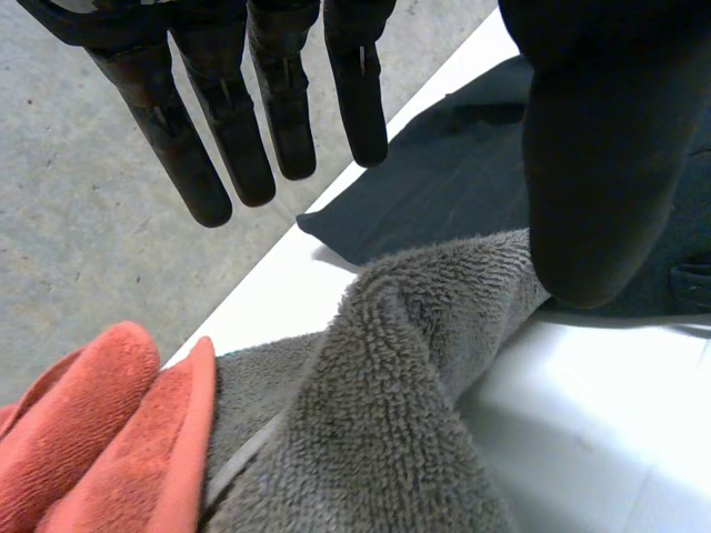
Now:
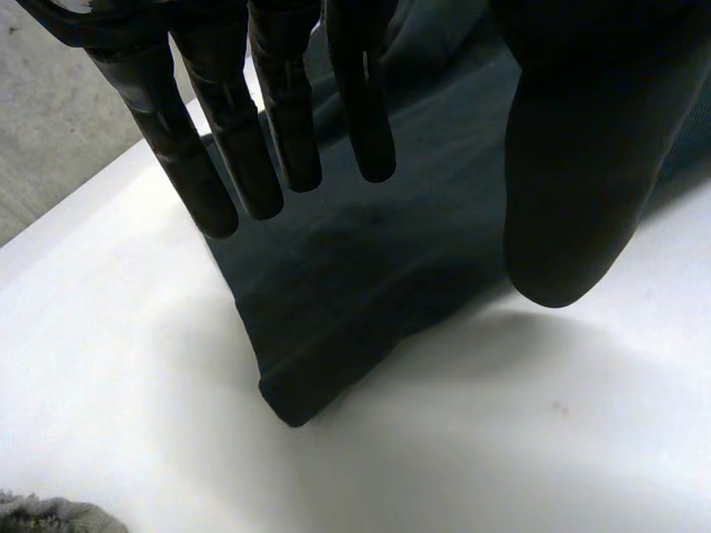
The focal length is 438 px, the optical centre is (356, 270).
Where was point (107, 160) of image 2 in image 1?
[340, 168]
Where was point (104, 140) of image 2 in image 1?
[338, 151]
